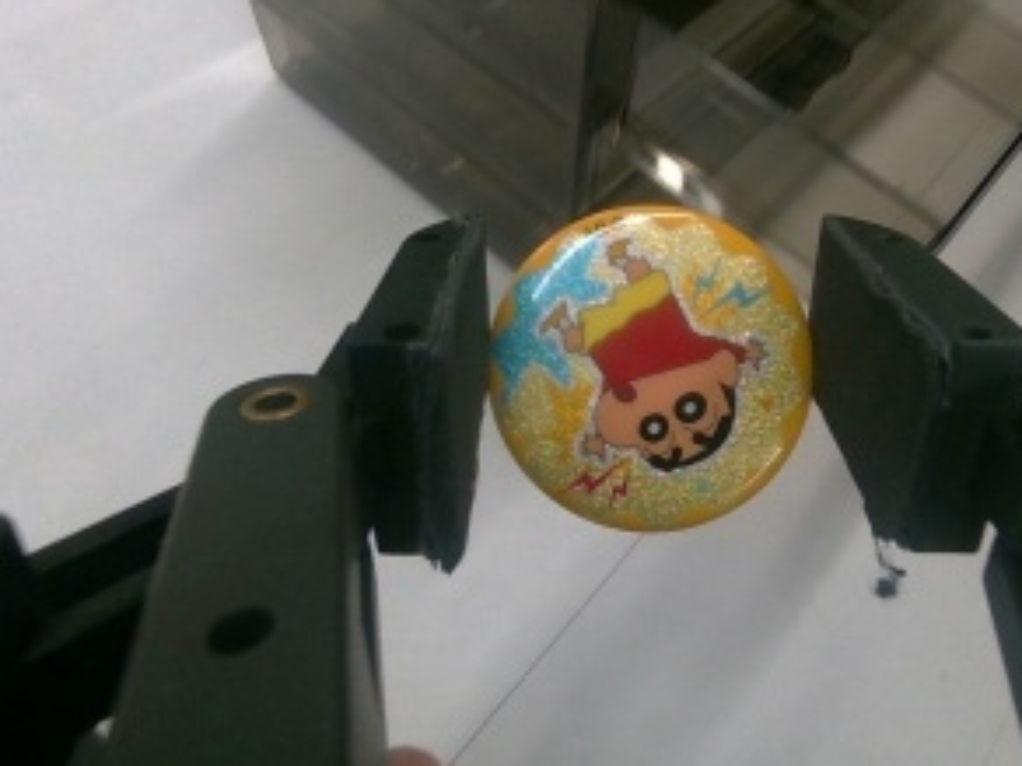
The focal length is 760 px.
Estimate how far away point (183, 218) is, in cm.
22.2
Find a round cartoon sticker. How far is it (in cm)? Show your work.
Pixel: (649, 372)
Edge pixels: (651, 208), (651, 529)
Apparent size = 529 - 208 = 321 px
Physical size ≈ 4.0 cm
Depth = focal length · physical size / apparent size = 760 · 4.0 / 321 = 9.5 cm
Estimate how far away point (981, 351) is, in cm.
7.3
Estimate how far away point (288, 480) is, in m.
0.063
